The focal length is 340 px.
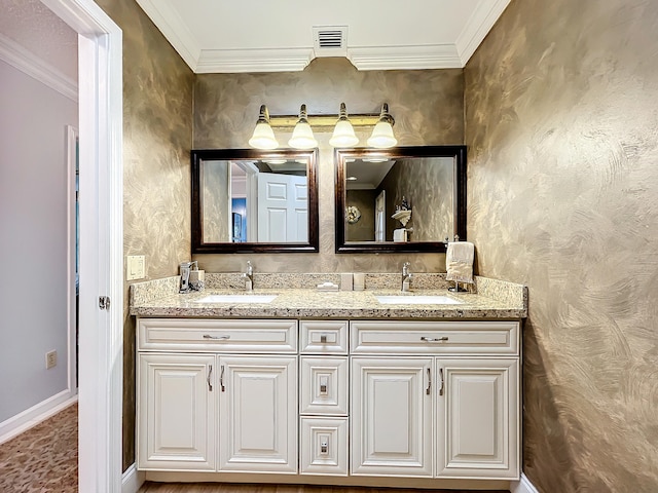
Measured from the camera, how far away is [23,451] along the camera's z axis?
1.91 m

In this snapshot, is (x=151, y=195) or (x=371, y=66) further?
(x=371, y=66)

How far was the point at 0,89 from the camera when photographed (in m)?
2.10

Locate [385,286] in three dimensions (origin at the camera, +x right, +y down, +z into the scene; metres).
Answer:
(0.36, 0.26, 2.19)

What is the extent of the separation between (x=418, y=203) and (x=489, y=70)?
2.72ft

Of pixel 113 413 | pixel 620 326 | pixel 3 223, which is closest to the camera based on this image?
pixel 620 326

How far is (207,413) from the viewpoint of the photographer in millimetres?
1579

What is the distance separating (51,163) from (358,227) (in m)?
2.23

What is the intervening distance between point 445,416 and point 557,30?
166 cm

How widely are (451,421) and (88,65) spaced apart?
2.22 meters

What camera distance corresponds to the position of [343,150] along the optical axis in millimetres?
2217

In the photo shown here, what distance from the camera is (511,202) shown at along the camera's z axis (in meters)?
1.64

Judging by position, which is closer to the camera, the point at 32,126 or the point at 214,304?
the point at 214,304

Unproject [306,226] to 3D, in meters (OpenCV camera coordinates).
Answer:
(-0.15, -0.13, 2.23)

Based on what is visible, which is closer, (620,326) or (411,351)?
(620,326)

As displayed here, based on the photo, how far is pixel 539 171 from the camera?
1405 millimetres

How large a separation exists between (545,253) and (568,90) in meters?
0.61

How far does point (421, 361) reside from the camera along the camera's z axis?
1.54 m

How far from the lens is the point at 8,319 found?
212cm

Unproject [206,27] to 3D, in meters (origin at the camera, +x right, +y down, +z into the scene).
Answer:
(-0.71, -1.26, 1.93)

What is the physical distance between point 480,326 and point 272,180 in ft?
4.99

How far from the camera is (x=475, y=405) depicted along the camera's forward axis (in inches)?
60.4

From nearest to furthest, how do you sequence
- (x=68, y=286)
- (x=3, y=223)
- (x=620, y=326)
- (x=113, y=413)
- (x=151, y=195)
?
(x=620, y=326), (x=113, y=413), (x=151, y=195), (x=3, y=223), (x=68, y=286)
